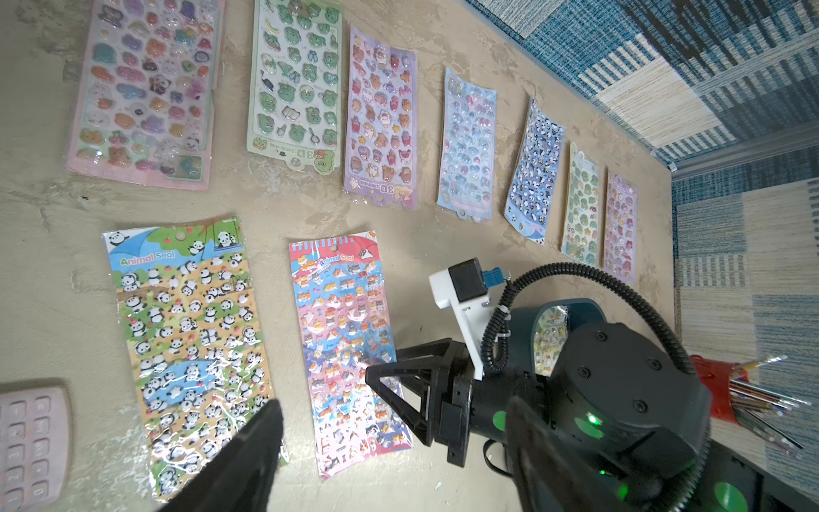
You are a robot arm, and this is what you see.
Work out whether the lilac sticker sheet located at [382, 107] or the green sticker sheet located at [294, 112] is the more distant one. Use a full sentence.
Answer: Comparing the lilac sticker sheet located at [382, 107] with the green sticker sheet located at [294, 112], the object at greater depth is the lilac sticker sheet.
